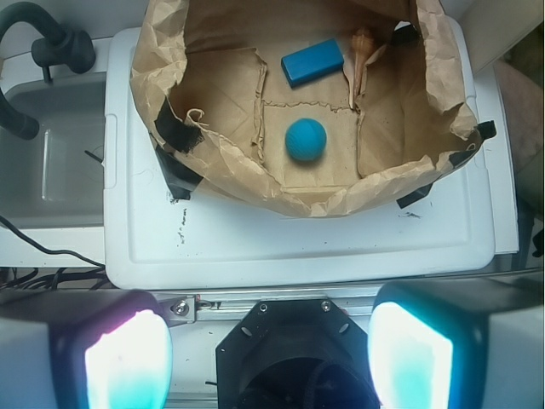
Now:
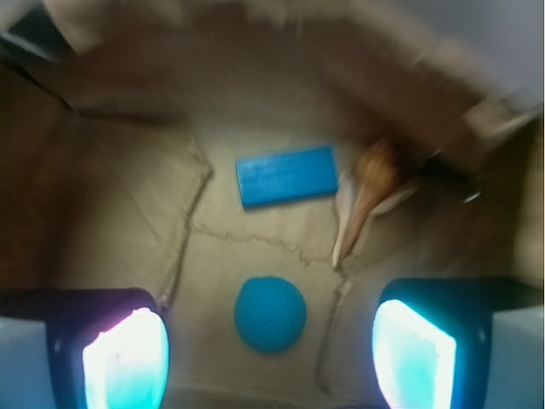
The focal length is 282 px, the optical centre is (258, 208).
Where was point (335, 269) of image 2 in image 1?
[353, 109]
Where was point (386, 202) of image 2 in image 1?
[371, 57]
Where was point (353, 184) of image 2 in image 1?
[352, 57]
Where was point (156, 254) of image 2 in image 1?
[247, 121]
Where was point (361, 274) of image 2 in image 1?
[369, 110]
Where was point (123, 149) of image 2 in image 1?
[213, 68]
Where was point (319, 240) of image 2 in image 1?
[339, 96]
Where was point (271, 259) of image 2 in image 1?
[313, 111]
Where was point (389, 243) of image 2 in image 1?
[381, 89]
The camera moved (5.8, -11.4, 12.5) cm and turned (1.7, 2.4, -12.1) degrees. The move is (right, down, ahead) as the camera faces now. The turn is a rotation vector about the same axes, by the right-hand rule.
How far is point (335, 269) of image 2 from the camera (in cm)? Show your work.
Same point in image 1: (353, 109)
Lens distortion: small
With the camera's turn undone = (353, 109) rotated by (-1.7, -2.4, 12.1) degrees = (357, 140)
Disparity in y = 140 − 269 = -129 px
Pixels from centre = 140 − 208 = -68 px
Depth = (focal length × move down − pixels from centre × move ahead) / disparity = (282 × (-11.4) − (-68) × 12.5) / (-129) = (-3214.8 − (-850)) / (-129) = -2364.8 / (-129) = 18.3 cm
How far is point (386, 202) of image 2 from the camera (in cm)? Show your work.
Same point in image 1: (371, 57)
Lens distortion: too large to triangulate
Depth by eye ≈ 15.9 cm
